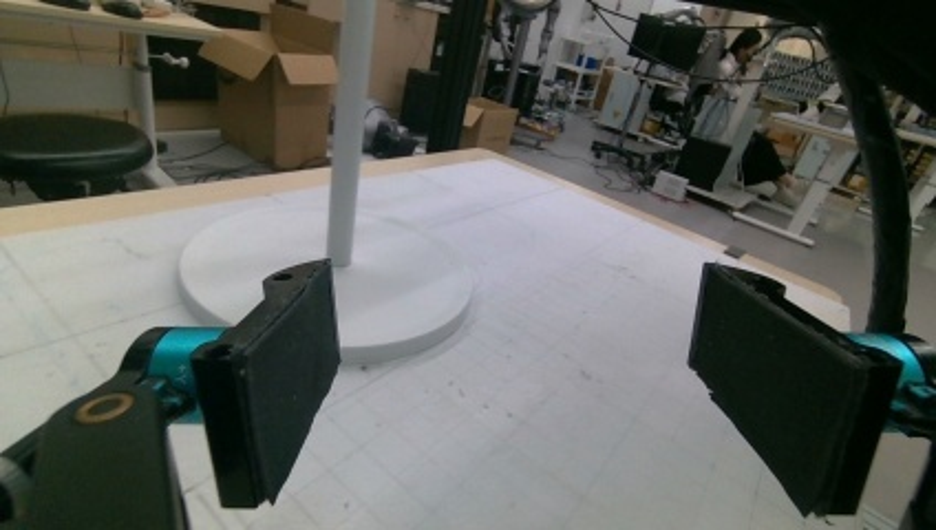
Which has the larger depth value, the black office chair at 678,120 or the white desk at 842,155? black office chair
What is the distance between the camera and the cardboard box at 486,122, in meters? 2.736
